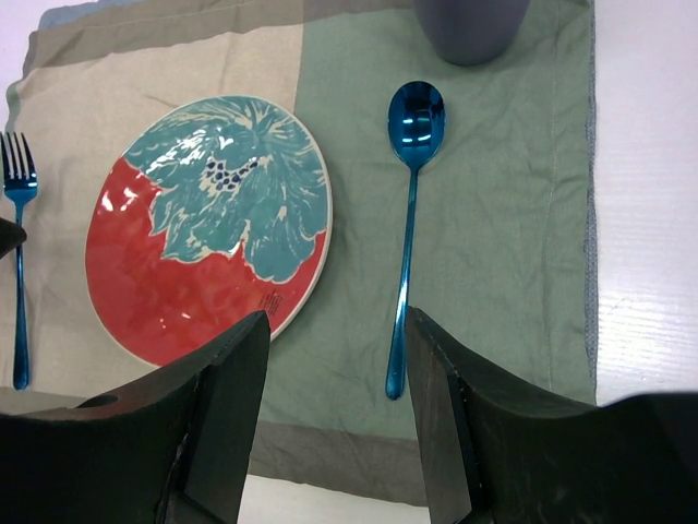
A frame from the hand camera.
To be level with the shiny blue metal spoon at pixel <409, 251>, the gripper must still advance 0.106 meters.
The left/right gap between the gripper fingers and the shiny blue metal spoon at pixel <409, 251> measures 0.044 meters to the right.
